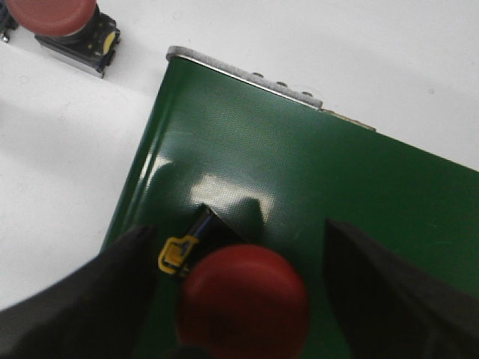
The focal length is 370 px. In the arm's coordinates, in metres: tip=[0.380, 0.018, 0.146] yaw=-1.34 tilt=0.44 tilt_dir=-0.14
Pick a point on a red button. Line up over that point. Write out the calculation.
Red button: pixel (49, 18)
Spot straight below the gripper: (238, 269)
Offset right in the image ≈ -0.077 m
Offset up in the image ≈ 0.096 m
Image right, in the arm's axes = (cos(yaw), sin(yaw)) = (cos(-1.34), sin(-1.34)) = (0.229, -0.973)
Image up, in the arm's axes = (-sin(yaw), cos(yaw)) = (0.973, 0.229)
Move = offset right · image right + offset up · image up = -0.077 · (0.229, -0.973) + 0.096 · (0.973, 0.229) = (0.076, 0.097) m
Target = tip + move = (0.380, 0.018) + (0.076, 0.097) = (0.456, 0.115) m
Length of the move = √(0.076² + 0.097²) = 0.123 m
Lined up before the move (within 0.02 m)? 0.123 ≥ 0.02, so no
